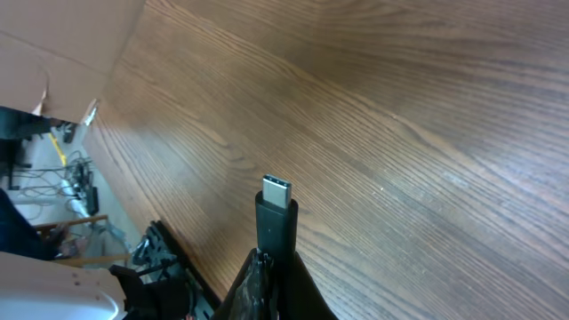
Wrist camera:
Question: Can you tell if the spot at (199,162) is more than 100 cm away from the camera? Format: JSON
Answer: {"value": false}

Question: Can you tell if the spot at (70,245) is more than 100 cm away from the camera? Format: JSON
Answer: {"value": true}

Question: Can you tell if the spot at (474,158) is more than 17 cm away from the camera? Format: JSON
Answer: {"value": true}

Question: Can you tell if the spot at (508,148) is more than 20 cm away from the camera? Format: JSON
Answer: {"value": true}

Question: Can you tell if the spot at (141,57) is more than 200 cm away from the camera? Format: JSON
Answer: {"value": false}

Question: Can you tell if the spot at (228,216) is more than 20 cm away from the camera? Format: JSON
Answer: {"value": true}

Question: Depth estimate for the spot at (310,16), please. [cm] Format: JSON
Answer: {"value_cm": 44}

